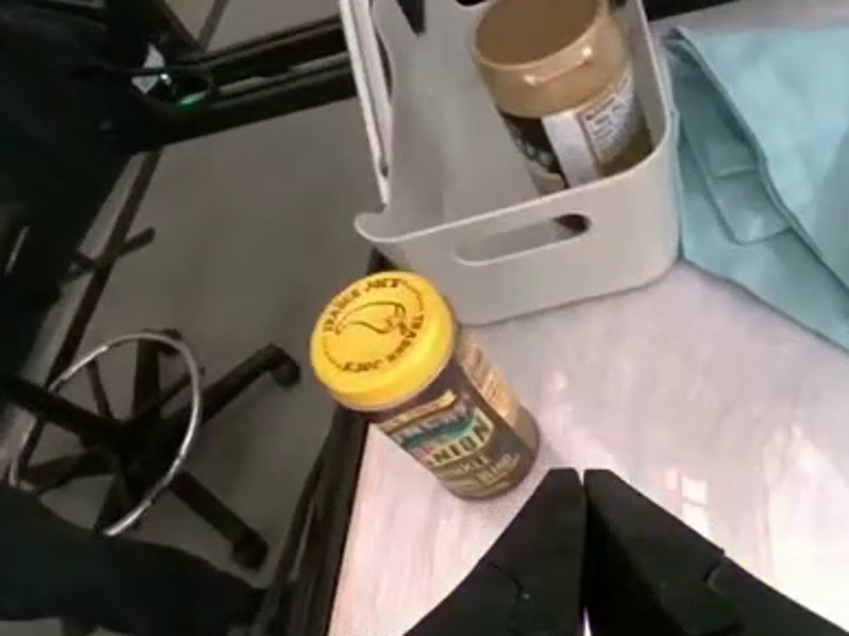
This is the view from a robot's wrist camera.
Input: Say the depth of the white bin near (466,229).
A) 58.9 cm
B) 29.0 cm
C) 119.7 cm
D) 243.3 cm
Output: B)
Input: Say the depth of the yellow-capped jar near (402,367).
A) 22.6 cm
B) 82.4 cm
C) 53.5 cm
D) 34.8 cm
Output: A)
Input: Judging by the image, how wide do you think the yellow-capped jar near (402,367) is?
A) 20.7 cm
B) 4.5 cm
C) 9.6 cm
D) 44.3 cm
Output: B)
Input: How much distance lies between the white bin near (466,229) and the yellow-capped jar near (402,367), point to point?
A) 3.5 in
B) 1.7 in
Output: A)
